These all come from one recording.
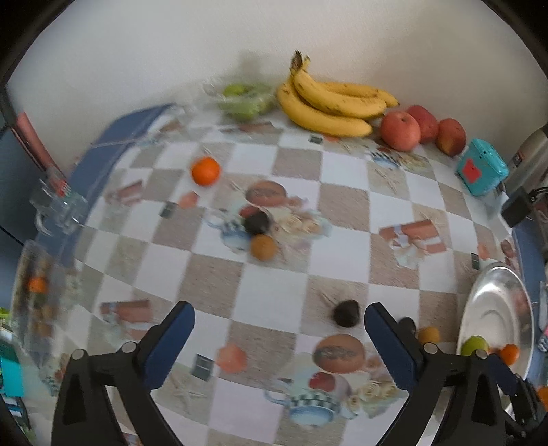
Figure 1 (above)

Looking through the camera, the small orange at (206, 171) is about 246 millimetres away.
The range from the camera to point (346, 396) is 154 millimetres.
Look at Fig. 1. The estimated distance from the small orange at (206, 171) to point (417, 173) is 316 millimetres.
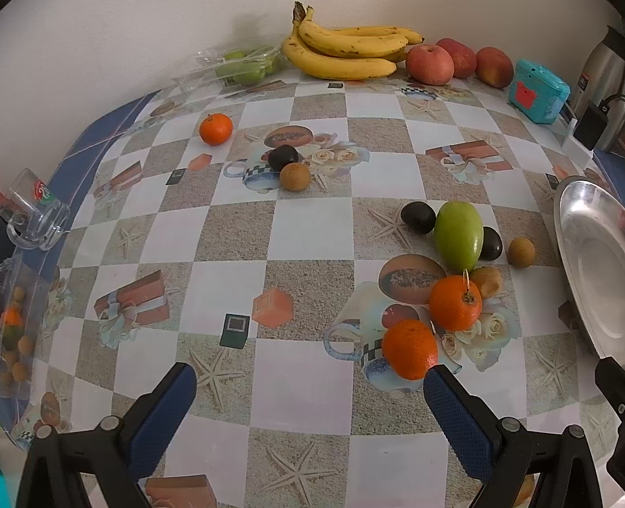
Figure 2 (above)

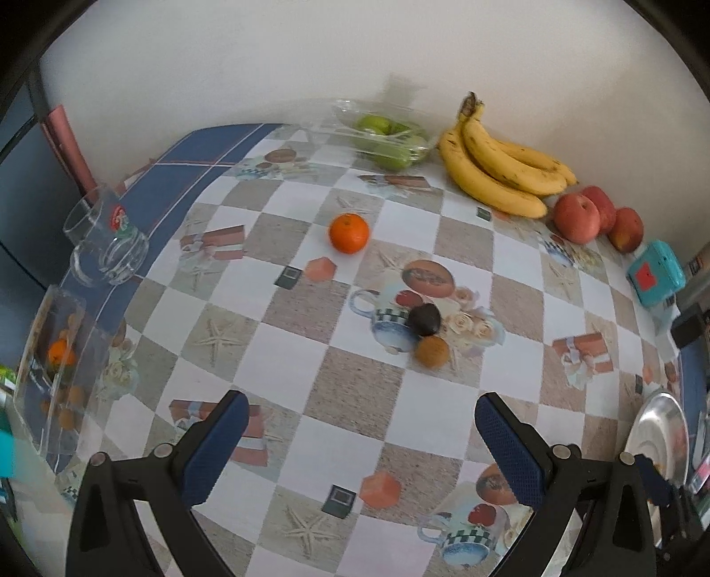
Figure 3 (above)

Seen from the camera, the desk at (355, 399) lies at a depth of 205 millimetres.
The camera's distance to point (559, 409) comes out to 195 millimetres.
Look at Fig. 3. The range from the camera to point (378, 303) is 244 millimetres.
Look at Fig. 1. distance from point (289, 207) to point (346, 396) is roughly 217 millimetres
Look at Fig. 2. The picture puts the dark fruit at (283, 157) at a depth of 240 millimetres.
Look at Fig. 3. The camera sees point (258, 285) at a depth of 251 millimetres.
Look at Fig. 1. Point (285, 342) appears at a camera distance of 183 millimetres.
